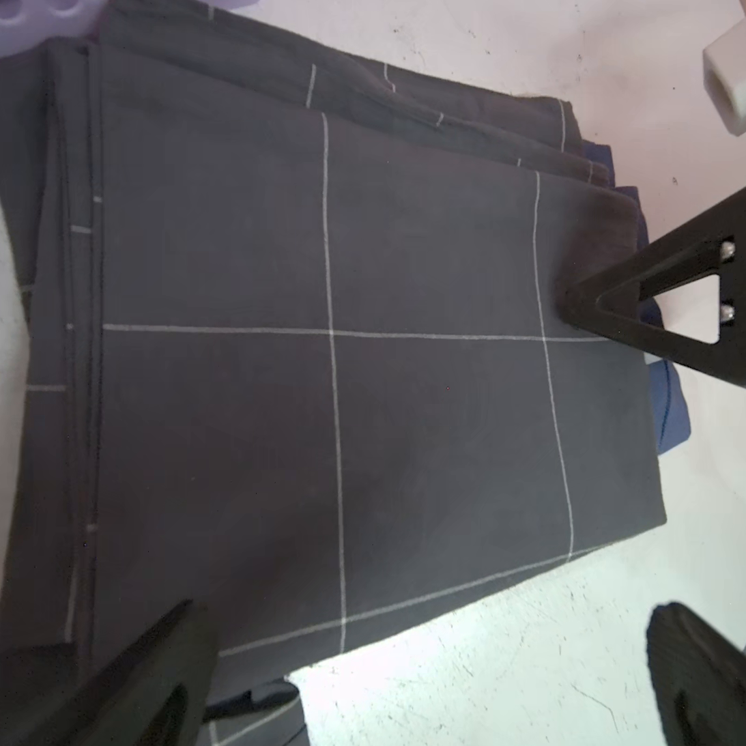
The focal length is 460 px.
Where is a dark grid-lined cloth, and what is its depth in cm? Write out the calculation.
Location: (329, 435)
Endpoints: (306, 39), (334, 653)
Apparent size = sqrt((334 - 306)^2 + (653 - 39)^2) = 615 px
Real size: about 19.8 cm
Depth = focal length * real size / apparent size = 460 * 19.8 / 615 = 14.8 cm
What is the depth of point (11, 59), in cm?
13.7
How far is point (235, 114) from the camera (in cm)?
15.4
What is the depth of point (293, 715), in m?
0.142
